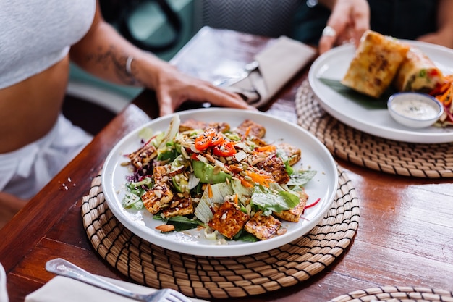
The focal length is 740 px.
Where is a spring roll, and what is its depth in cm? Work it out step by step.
Location: (375, 64)
Edge pixels: (357, 90), (393, 38)
Apparent span = sqrt((393 - 357)**2 + (90 - 38)**2) = 63 px
Actual span ~ 9.3 cm
Depth = focal length * actual span / apparent span = 740 * 9.3 / 63 = 109.2 cm
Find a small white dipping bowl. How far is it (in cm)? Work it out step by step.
Location: (415, 109)
Edge pixels: (387, 105), (442, 113)
Apparent span = sqrt((442 - 387)**2 + (113 - 105)**2) = 56 px
Actual span ~ 7.8 cm
Depth = focal length * actual span / apparent span = 740 * 7.8 / 56 = 103.1 cm
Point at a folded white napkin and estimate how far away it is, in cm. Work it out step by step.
Location: (273, 70)
Edge pixels: (242, 96), (305, 44)
Apparent span = sqrt((305 - 242)**2 + (96 - 44)**2) = 82 px
Actual span ~ 12.7 cm
Depth = focal length * actual span / apparent span = 740 * 12.7 / 82 = 114.6 cm
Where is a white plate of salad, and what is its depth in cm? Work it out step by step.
Location: (217, 182)
Edge pixels: (102, 182), (336, 182)
Apparent span = 336 - 102 = 234 px
Actual span ~ 27.4 cm
Depth = focal length * actual span / apparent span = 740 * 27.4 / 234 = 86.6 cm
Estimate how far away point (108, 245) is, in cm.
82.3
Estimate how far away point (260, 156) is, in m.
0.890
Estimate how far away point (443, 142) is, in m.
0.977
